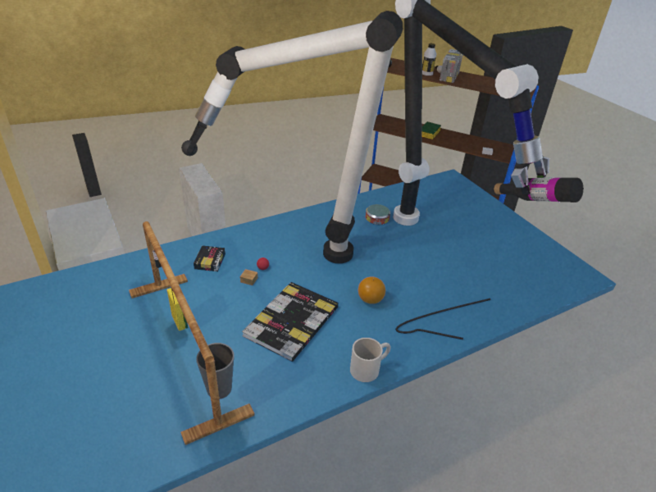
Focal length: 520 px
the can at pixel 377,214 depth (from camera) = 1.8 m.
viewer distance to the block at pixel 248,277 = 1.5 m.
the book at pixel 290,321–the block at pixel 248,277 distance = 0.2 m.
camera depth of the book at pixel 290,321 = 1.4 m.
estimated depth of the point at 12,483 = 1.0 m.
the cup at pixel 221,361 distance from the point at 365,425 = 1.2 m.
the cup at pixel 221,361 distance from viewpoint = 1.1 m.
